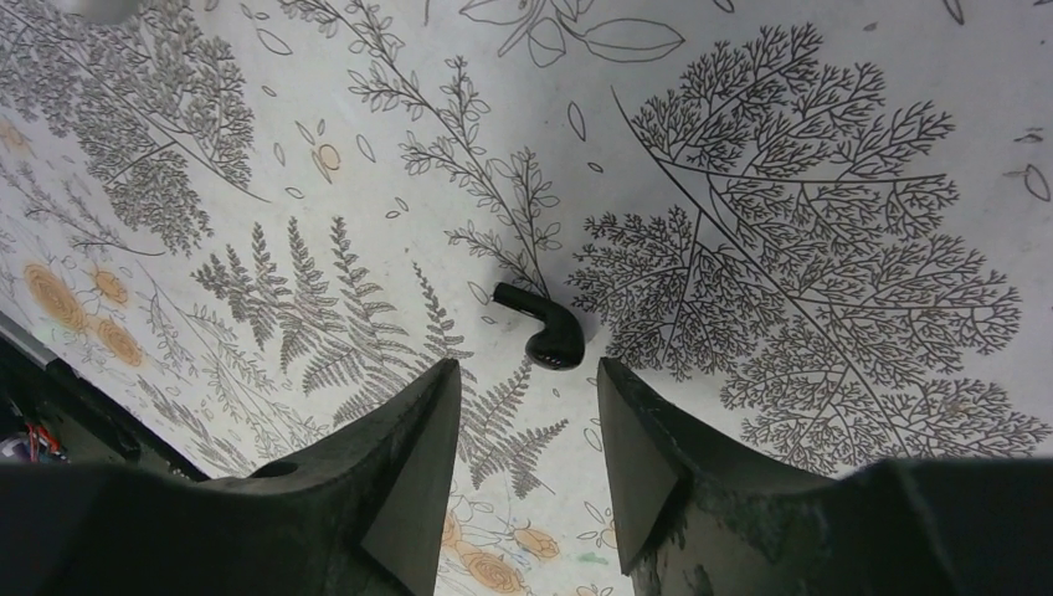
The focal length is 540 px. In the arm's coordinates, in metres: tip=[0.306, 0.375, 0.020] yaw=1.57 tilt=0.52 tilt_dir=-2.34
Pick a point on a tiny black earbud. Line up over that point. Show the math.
Tiny black earbud: at (558, 342)
Spot straight below the gripper: (537, 357)
Error right in the picture ~ 0.006 m
Error up in the picture ~ 0.006 m
Picture right, in the arm's axes = (cos(yaw), sin(yaw)) = (cos(1.57), sin(1.57)) = (0.001, 1.000)
Picture up, in the arm's axes = (-sin(yaw), cos(yaw)) = (-1.000, 0.001)
Move = error right * picture right + error up * picture up = 0.006 * (0.001, 1.000) + 0.006 * (-1.000, 0.001) = (-0.006, 0.006) m
Target = tip + move = (0.306, 0.375) + (-0.006, 0.006) = (0.300, 0.381) m
Distance to move = sqrt((-0.006)**2 + 0.006**2) = 0.008 m
Lined up already (within 0.02 m)? 0.008 < 0.02, so yes
